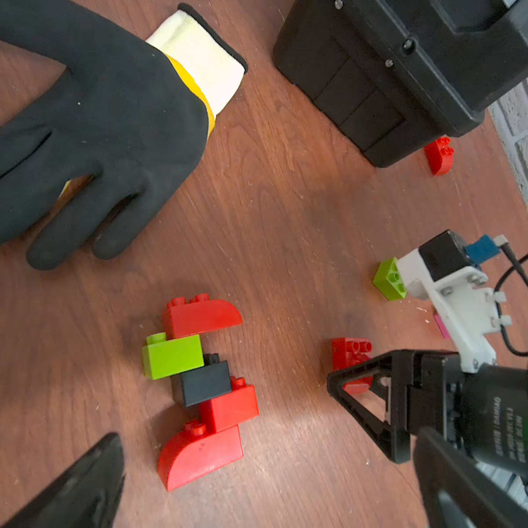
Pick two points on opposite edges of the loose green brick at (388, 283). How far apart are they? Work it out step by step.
True size: about 4.2 cm
Edges: (382, 262), (393, 300)
Size in the image = sqrt((393 - 382)^2 + (300 - 262)^2) = 40 px
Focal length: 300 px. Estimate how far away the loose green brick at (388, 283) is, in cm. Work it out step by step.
Distance = focal length * true size / size in the image = 300 * 4.2 / 40 = 31.5 cm
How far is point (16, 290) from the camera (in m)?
0.174
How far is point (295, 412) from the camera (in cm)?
24.9
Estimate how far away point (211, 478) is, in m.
0.207
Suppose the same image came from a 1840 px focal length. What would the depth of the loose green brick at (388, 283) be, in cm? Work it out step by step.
Distance = focal length * true size / size in the image = 1840 * 4.2 / 40 = 193.2 cm
